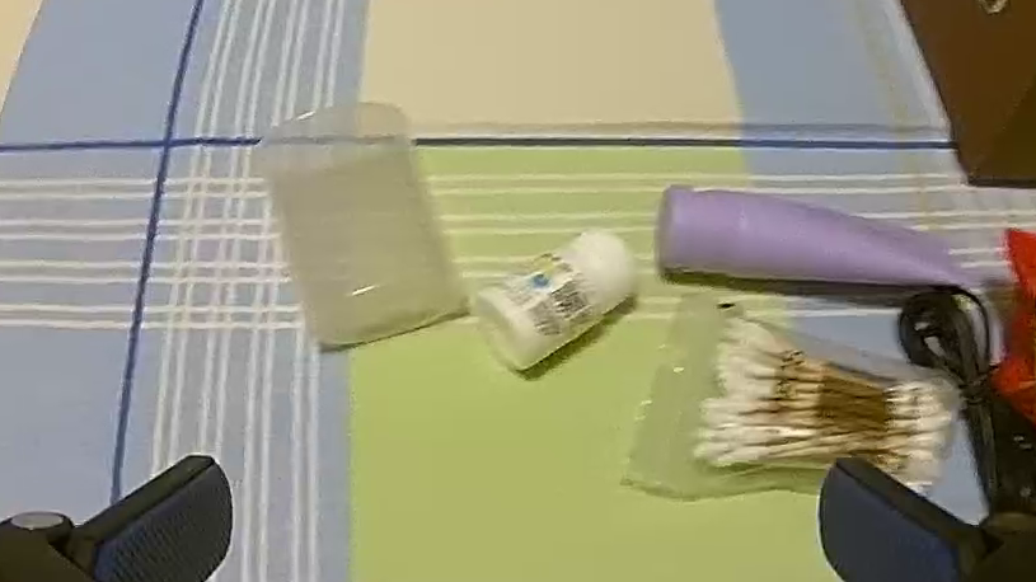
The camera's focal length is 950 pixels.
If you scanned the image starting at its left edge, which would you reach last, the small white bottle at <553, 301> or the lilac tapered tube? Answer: the lilac tapered tube
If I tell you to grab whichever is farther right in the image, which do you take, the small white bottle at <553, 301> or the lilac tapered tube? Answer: the lilac tapered tube
